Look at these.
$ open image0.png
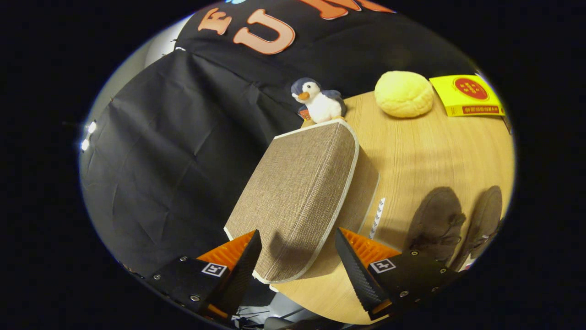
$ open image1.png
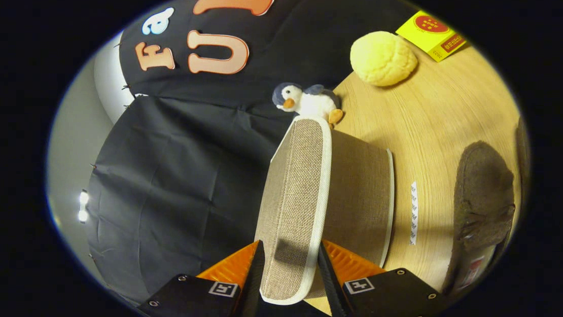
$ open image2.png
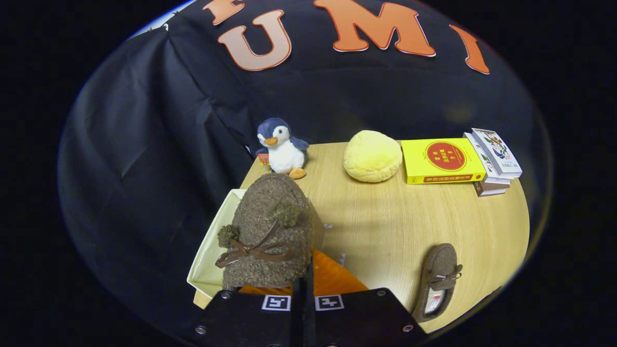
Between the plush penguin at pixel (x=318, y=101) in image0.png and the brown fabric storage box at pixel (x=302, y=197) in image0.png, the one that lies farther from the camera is the plush penguin.
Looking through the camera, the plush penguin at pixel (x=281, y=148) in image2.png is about 509mm away.
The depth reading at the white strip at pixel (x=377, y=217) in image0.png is 236mm.
